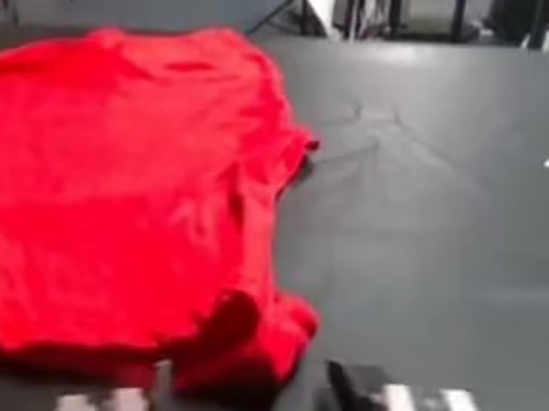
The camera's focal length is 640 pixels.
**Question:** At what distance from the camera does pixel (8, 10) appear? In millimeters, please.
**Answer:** 3737 millimeters.

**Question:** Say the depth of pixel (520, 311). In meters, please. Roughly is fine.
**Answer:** About 0.29 meters.

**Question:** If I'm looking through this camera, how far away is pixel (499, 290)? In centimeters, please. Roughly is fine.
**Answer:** Looks like 30 centimeters.

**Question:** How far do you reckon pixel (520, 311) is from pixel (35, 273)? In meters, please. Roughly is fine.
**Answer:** About 0.21 meters apart.

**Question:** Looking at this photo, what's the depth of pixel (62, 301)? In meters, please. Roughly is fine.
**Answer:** 0.26 meters from the camera.

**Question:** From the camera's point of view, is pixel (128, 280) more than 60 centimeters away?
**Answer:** no

